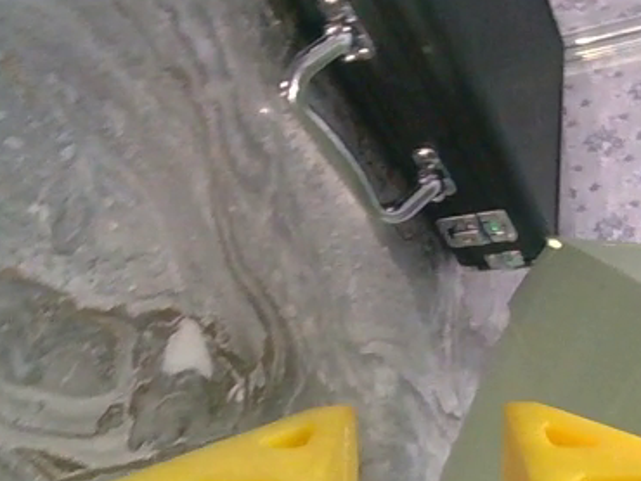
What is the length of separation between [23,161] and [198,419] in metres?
0.096

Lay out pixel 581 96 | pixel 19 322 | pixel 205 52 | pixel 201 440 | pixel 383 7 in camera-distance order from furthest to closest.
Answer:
pixel 581 96 → pixel 383 7 → pixel 205 52 → pixel 201 440 → pixel 19 322

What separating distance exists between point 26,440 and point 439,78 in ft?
0.677

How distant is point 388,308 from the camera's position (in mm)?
343

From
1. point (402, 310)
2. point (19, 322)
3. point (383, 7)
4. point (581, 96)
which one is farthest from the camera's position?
point (581, 96)

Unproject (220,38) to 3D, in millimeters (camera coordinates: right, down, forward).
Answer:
(-37, -76, 256)

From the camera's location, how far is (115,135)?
210 millimetres

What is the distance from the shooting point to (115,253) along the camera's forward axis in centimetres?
20.7

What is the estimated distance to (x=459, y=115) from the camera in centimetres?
30.9

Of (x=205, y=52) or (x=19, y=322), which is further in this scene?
(x=205, y=52)

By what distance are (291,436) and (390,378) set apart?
25.9 cm

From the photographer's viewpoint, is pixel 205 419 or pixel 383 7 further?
pixel 383 7

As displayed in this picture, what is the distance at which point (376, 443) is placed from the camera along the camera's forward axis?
31.8cm

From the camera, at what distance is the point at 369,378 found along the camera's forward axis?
0.320 metres

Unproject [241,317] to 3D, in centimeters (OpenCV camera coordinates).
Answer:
(-2.7, 2.7, 25.0)

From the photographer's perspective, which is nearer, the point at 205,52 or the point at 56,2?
the point at 56,2

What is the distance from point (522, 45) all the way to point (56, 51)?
0.900 ft

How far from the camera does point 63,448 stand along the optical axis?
187 mm

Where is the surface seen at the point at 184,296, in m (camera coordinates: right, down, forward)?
(-0.043, 0.018, 0.228)

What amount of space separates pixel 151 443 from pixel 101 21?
12.6 cm

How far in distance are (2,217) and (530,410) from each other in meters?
0.143

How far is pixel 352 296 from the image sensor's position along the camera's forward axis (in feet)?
1.037

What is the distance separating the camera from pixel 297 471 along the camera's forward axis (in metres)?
0.074
